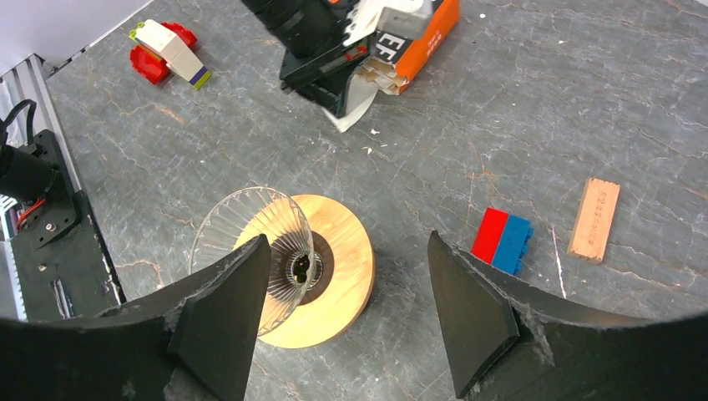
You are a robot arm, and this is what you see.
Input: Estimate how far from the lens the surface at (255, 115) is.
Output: 18.7 in
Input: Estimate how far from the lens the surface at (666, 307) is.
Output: 11.5 in
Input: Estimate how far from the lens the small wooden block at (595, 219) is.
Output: 12.5 in
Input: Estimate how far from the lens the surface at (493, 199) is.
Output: 14.1 in
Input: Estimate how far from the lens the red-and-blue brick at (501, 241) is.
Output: 12.3 in
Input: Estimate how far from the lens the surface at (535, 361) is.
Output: 2.5 in
